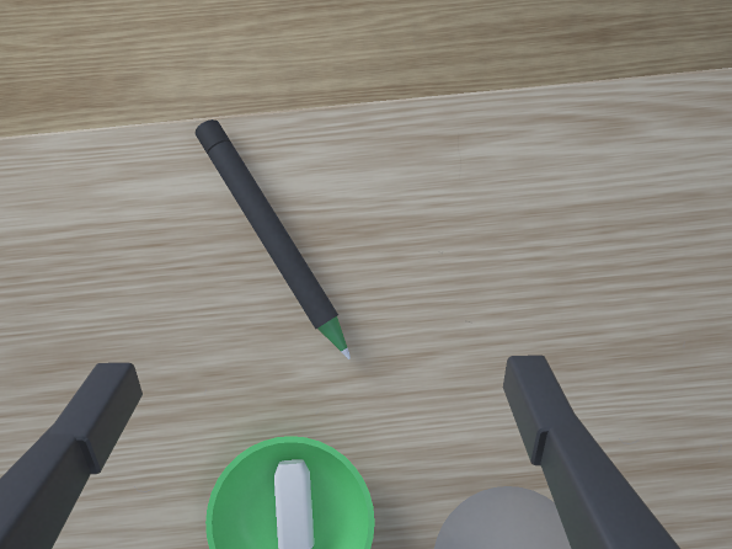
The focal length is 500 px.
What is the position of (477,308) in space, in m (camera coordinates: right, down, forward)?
(0.060, 0.018, 0.268)

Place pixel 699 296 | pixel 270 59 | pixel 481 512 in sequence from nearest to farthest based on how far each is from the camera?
pixel 481 512 → pixel 699 296 → pixel 270 59

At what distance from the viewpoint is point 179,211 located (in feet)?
0.89

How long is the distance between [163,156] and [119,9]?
4.120 ft

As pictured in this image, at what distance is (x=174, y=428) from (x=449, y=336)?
0.509 ft

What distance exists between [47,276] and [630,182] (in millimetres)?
322

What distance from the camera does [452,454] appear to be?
0.26 m

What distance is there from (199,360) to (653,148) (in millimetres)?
273

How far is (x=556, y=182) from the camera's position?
27.1cm

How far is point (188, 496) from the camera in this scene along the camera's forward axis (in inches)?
10.36

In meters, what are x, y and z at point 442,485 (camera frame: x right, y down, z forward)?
(0.040, 0.111, 0.263)

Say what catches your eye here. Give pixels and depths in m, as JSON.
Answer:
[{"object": "marker", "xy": [271, 232], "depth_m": 0.256}, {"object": "plug", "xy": [294, 511], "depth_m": 0.248}, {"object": "bowl", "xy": [255, 512], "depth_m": 0.259}]

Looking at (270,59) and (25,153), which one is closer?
(25,153)

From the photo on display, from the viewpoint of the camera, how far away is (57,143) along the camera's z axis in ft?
0.90

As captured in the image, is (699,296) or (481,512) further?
(699,296)

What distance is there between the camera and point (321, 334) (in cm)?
26.7

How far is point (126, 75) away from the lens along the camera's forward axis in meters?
1.24

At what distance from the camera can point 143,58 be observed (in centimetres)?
124.0
